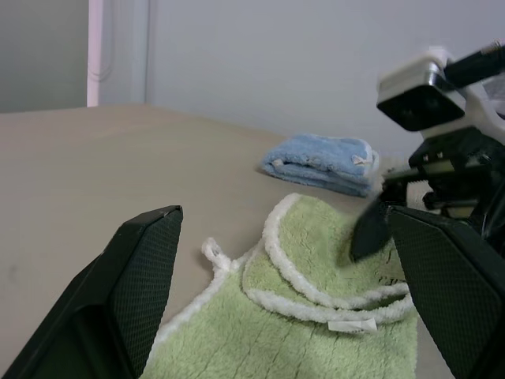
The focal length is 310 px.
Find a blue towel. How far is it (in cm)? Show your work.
Pixel: (319, 161)
Edges: (272, 148), (374, 171)
Apparent size = √((374 - 272)² + (171 - 148)²) = 105 px
Real size ≈ 12.6 cm
Depth = focal length · real size / apparent size = 310 · 12.6 / 105 = 37.2 cm
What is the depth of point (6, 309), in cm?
15.3
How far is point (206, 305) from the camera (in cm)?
16.3
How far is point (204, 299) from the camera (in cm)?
16.6
